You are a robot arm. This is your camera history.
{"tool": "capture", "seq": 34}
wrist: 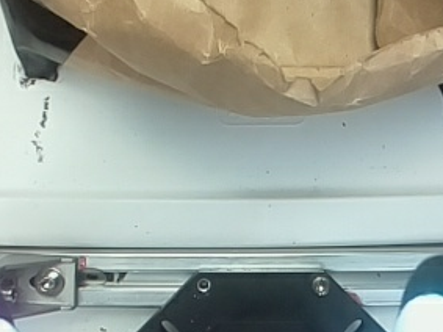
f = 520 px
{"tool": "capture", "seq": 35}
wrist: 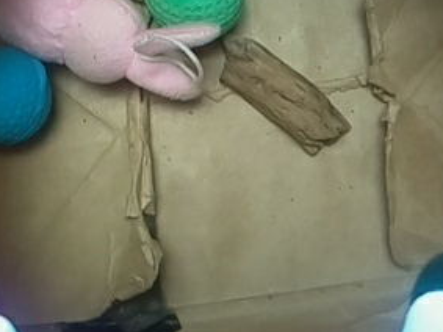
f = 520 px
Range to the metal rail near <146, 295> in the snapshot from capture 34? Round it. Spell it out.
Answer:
Twenty-eight centimetres
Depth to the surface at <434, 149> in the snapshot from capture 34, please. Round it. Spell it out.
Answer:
Twenty-eight centimetres
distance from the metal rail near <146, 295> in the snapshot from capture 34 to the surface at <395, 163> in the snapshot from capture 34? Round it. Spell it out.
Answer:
Fifteen centimetres
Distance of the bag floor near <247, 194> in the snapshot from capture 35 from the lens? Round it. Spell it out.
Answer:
Twenty-three centimetres
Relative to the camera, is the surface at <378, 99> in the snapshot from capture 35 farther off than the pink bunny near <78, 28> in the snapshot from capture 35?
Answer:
Yes
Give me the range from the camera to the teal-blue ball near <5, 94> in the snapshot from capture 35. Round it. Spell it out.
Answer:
Nineteen centimetres
